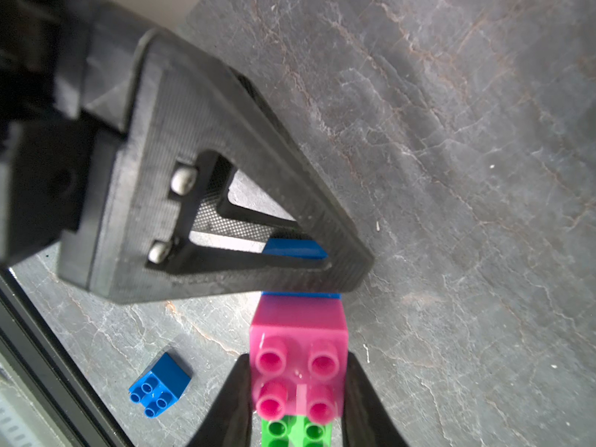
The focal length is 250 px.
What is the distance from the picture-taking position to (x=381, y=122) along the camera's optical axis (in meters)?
0.15

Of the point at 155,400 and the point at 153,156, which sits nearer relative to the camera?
the point at 153,156

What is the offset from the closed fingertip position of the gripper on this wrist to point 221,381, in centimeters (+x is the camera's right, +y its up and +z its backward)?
(-6.5, -7.4, -11.6)

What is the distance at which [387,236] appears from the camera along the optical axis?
165mm

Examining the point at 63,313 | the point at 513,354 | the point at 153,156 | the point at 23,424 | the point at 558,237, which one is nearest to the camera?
the point at 153,156

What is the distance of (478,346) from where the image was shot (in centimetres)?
17.5

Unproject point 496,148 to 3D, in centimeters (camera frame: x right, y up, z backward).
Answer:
(11.5, 4.1, -14.5)

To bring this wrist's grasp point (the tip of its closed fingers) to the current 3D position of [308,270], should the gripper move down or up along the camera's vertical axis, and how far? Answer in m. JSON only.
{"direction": "up", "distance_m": 0.036}

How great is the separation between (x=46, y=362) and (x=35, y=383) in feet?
0.10

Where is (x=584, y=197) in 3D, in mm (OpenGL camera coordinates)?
(165, 14, -145)

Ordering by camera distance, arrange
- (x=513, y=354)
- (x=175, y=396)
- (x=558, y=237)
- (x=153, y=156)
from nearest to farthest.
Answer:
1. (x=153, y=156)
2. (x=558, y=237)
3. (x=513, y=354)
4. (x=175, y=396)

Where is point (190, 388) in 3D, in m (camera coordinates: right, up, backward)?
(-0.094, -0.134, -0.218)

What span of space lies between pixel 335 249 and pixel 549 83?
156 mm

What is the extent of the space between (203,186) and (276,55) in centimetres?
11.6

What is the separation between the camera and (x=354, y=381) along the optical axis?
77mm

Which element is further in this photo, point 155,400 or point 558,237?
point 155,400

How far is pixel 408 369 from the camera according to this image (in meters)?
0.19

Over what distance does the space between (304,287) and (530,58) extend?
6.54 inches

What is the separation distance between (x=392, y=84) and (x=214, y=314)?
192 mm

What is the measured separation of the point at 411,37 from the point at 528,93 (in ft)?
0.23

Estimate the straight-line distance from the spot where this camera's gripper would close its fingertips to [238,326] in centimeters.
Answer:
11.4

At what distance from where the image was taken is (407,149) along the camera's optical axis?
0.497 ft

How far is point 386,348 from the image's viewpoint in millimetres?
184

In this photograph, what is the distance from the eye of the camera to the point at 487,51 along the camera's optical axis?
0.444 feet

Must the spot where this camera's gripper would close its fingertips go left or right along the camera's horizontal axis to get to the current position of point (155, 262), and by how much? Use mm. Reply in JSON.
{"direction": "left", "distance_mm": 39}

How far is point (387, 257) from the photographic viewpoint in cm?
16.8

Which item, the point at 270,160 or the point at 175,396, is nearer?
the point at 270,160
